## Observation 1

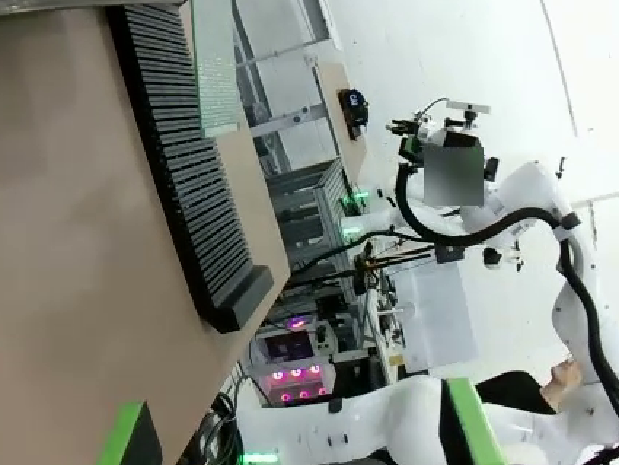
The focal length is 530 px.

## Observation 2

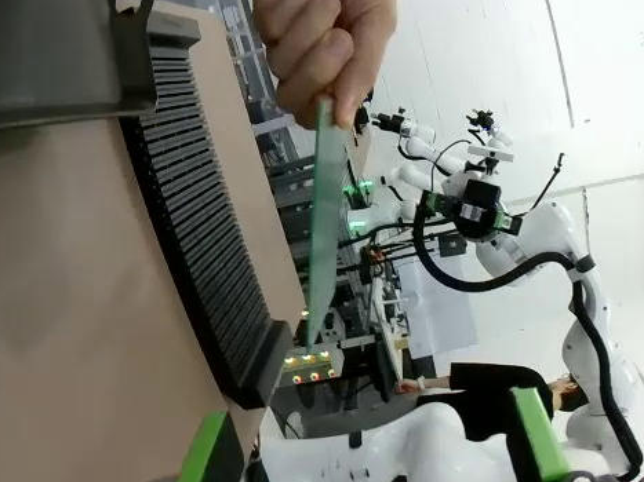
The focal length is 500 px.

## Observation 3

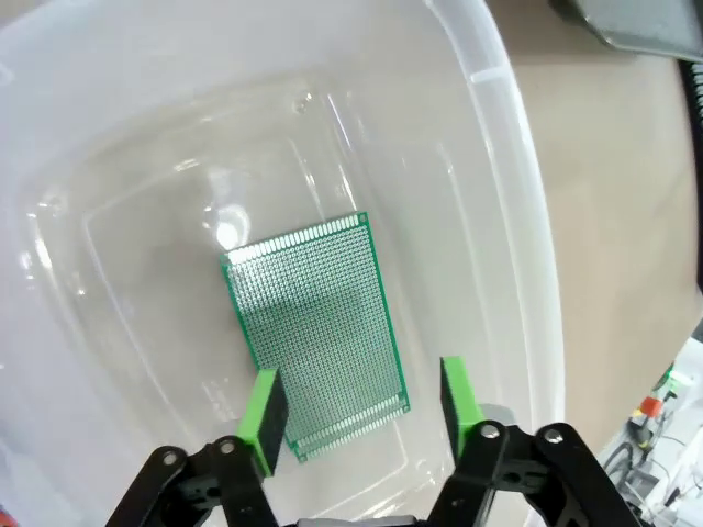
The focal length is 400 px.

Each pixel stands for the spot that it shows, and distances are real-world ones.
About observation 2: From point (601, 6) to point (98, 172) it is 4.39m.
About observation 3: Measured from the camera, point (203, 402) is 0.20m away.
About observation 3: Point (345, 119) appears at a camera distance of 0.20m.
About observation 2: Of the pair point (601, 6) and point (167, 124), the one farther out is point (601, 6).
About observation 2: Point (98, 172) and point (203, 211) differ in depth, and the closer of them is point (98, 172).
